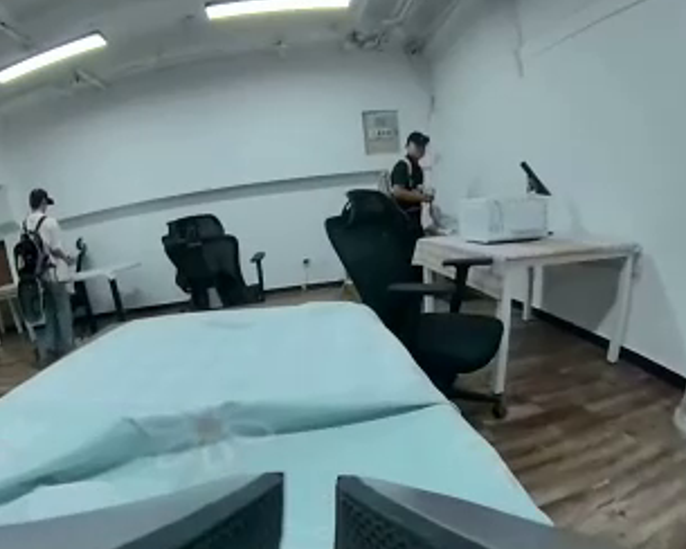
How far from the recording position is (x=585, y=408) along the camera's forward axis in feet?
4.702

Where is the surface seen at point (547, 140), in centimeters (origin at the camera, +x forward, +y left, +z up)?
(235.8, -154.5, 103.1)

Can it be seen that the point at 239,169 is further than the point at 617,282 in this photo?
Yes

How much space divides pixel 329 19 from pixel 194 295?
10.672 feet

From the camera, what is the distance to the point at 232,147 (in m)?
3.852

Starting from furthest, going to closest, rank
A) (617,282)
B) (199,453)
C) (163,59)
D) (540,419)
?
1. (163,59)
2. (617,282)
3. (540,419)
4. (199,453)

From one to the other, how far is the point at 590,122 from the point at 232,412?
262.8cm

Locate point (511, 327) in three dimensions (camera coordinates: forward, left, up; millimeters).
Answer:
(2571, -1349, -397)

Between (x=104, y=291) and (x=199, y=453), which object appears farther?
(x=104, y=291)

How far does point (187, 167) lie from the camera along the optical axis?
12.483 ft

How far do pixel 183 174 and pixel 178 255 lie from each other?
215.2 cm

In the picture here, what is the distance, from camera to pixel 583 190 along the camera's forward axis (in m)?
2.100

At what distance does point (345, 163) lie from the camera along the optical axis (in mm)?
4093

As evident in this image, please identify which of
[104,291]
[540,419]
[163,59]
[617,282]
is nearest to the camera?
[540,419]

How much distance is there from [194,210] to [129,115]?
4.747ft

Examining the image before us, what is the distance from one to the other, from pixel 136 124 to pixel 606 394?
16.520ft

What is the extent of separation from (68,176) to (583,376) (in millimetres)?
5507

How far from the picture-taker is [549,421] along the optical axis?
1387 mm

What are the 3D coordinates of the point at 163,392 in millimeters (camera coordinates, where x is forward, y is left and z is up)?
(479, 288, -186)

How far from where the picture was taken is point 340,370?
514 millimetres

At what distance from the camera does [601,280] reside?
2017 mm

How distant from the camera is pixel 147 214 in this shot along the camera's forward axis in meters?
3.854

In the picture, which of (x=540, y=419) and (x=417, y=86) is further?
(x=417, y=86)
